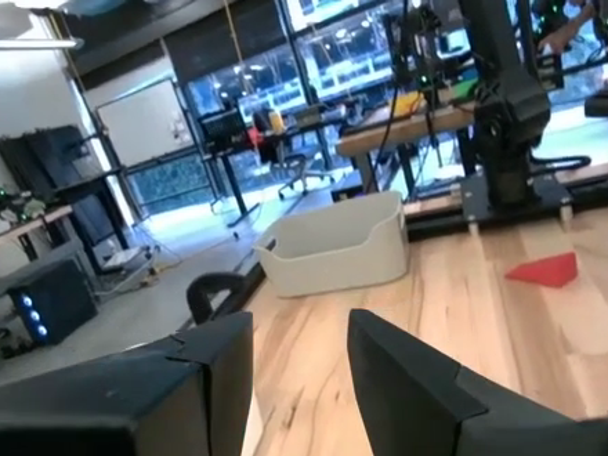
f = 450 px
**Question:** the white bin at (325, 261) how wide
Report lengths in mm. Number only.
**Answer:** 187

